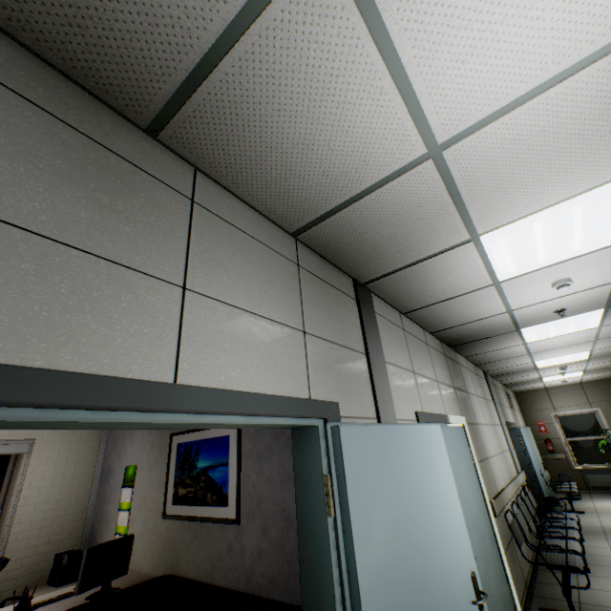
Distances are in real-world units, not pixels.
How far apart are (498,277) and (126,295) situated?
313 cm

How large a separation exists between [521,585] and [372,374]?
394 centimetres

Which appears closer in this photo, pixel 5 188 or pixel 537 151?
pixel 5 188

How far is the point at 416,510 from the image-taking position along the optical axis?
1.92m

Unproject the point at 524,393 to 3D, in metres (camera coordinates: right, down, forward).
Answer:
(8.19, 3.30, 11.41)

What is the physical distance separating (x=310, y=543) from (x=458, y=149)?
2.15m

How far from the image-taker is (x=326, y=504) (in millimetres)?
1523

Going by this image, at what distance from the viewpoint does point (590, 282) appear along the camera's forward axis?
3.22 metres

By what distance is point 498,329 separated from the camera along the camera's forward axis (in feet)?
14.5

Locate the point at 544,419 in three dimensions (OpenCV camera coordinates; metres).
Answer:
(8.49, 4.05, 10.85)

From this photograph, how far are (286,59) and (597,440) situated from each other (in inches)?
556

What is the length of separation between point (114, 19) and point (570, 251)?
3.37 metres

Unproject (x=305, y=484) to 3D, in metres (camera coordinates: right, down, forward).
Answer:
(0.00, 0.95, 1.63)

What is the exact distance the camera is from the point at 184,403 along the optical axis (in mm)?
1090

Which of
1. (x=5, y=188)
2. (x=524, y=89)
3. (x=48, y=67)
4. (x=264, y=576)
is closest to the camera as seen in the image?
(x=5, y=188)

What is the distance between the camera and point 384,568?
1530mm

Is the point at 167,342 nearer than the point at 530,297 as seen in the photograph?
Yes

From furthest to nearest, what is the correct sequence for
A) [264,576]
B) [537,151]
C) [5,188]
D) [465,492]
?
[465,492] > [264,576] > [537,151] > [5,188]

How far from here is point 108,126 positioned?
1253mm

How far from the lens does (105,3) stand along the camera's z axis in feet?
3.24

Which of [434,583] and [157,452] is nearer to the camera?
[434,583]

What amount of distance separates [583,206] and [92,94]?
2.92m

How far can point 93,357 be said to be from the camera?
0.94 metres
